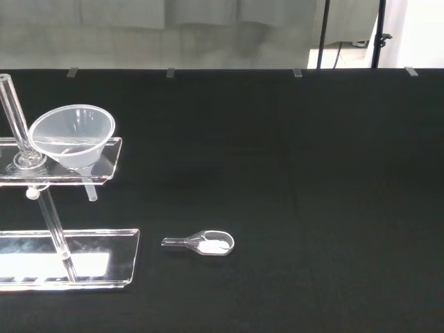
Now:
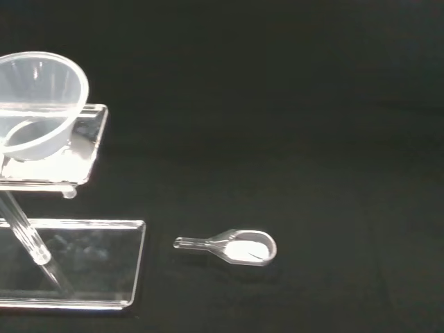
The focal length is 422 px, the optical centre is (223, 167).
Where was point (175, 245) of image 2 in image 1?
[162, 244]
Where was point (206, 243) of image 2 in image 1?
[184, 241]
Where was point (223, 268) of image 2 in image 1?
[196, 259]
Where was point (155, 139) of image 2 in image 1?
[145, 174]
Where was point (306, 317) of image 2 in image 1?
[255, 287]
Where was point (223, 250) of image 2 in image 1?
[197, 246]
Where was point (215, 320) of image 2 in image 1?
[191, 291]
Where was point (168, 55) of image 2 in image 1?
[154, 116]
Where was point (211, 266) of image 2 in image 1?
[188, 257]
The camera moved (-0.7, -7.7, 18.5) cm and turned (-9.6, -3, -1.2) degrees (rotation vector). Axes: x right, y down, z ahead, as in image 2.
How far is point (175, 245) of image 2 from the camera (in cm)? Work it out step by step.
In image 1: (162, 244)
Lens distortion: small
Corrected for the turn = (162, 244) rotated by (9.6, 3, 1.2) degrees = (184, 171)
Shift in y = 171 - 245 = -74 px
Pixels from centre = 171 - 167 = 4 px
Depth = (focal length * move down - pixels from centre * move ahead) / shift = (422 * (-7.7) - 4 * 18.5) / (-74) = (-3249.4 - 74) / (-74) = -3323.4 / (-74) = 44.9 cm
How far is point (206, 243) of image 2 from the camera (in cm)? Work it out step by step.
In image 1: (184, 241)
Lens distortion: small
Corrected for the turn = (184, 241) rotated by (9.6, 3, 1.2) degrees = (206, 169)
Shift in y = 169 - 243 = -74 px
Pixels from centre = 169 - 167 = 2 px
Depth = (focal length * move down - pixels from centre * move ahead) / shift = (422 * (-7.7) - 2 * 18.5) / (-74) = (-3249.4 - 37) / (-74) = -3286.4 / (-74) = 44.4 cm
